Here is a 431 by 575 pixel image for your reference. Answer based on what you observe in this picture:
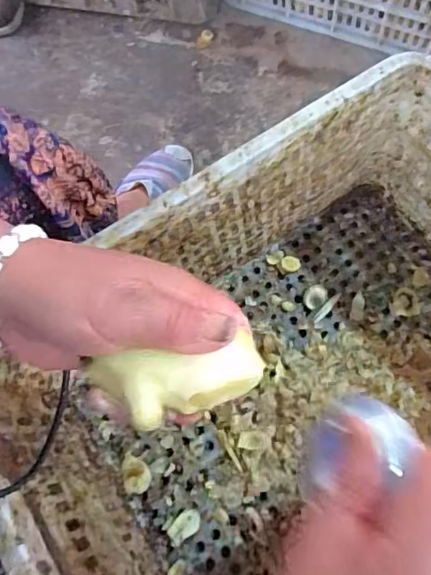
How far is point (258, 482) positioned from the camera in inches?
25.38

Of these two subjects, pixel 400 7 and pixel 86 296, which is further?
pixel 400 7

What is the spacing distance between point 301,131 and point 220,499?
42.9 cm

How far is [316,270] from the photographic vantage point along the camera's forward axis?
0.71 meters

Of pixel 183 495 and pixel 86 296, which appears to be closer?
pixel 86 296

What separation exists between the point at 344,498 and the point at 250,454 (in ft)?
1.46

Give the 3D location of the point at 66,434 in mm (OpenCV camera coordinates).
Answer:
(-151, 144, 597)

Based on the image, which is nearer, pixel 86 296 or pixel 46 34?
pixel 86 296

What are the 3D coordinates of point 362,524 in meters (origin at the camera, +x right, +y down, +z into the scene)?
(0.057, 0.087, 0.212)

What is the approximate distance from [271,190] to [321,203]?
0.17 metres

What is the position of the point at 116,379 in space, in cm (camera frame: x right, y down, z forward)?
(-4.5, 4.0, 26.3)

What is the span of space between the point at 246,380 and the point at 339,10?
72.7 centimetres

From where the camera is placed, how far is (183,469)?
0.67 m

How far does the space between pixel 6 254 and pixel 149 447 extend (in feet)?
1.55

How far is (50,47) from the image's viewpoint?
2.796ft

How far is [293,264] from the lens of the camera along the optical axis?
0.71 m

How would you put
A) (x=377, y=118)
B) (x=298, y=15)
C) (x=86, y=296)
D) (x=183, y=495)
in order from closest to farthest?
1. (x=86, y=296)
2. (x=377, y=118)
3. (x=183, y=495)
4. (x=298, y=15)

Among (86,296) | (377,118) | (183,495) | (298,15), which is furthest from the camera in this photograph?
(298,15)

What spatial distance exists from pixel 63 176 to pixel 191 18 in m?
0.51

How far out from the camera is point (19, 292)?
24.4 centimetres

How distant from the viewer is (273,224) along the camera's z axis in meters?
0.65

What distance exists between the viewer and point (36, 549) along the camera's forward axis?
0.42 metres

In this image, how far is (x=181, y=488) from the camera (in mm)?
661
